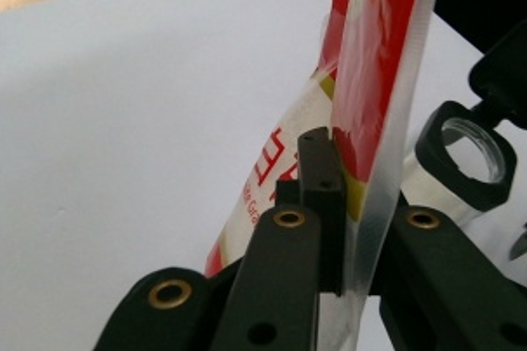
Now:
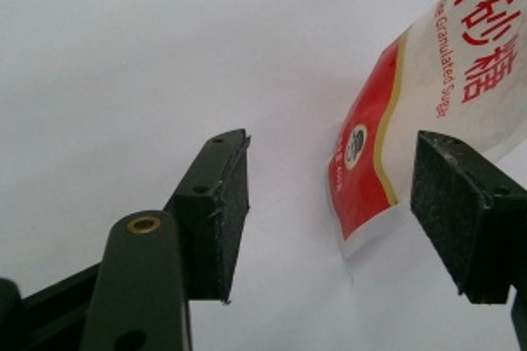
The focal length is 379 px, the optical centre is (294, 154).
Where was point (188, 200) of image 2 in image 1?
on the gripper
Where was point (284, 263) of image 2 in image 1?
out of view
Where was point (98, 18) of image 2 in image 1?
out of view
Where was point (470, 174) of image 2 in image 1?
on the gripper
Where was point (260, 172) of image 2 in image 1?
out of view
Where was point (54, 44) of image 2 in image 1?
out of view
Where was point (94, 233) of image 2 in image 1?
out of view
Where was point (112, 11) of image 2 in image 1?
out of view
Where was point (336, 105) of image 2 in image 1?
hidden
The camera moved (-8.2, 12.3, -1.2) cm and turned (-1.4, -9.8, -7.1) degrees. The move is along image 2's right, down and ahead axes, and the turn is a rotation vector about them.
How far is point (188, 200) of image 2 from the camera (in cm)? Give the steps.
Match in image 1: it moves with the camera, so can't triangulate
Estimated depth ≈ 7.6 cm
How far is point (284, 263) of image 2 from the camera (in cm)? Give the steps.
Match in image 1: out of view, so can't triangulate
Estimated depth ≈ 18.5 cm
